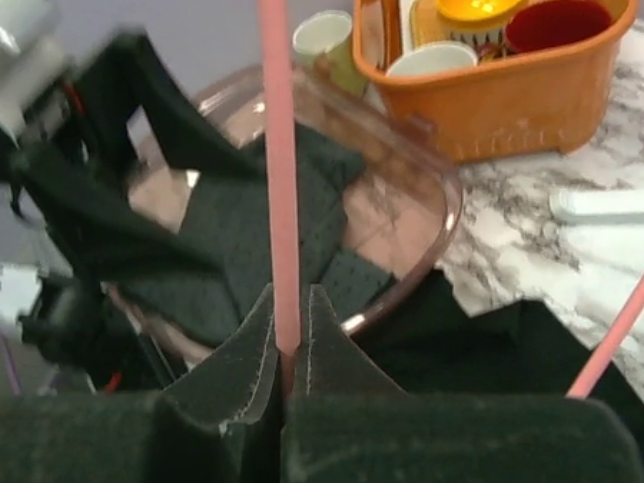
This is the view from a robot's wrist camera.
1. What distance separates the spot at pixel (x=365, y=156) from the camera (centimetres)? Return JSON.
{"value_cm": 70.0}
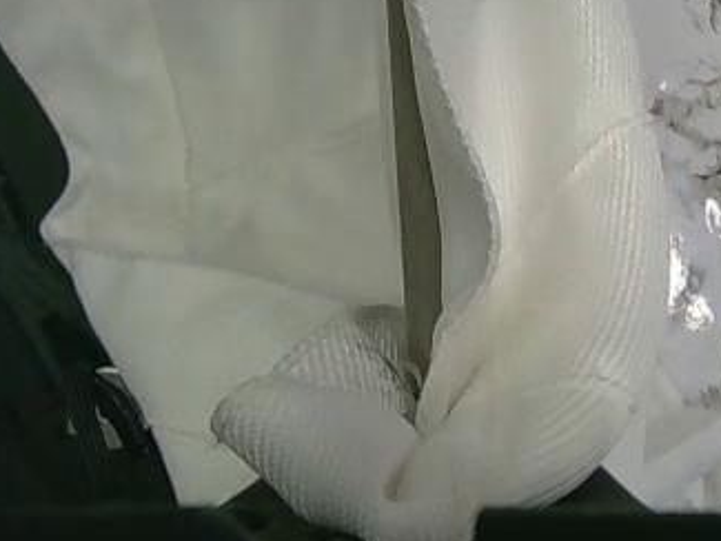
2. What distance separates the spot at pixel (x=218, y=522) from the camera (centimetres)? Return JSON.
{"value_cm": 3.8}
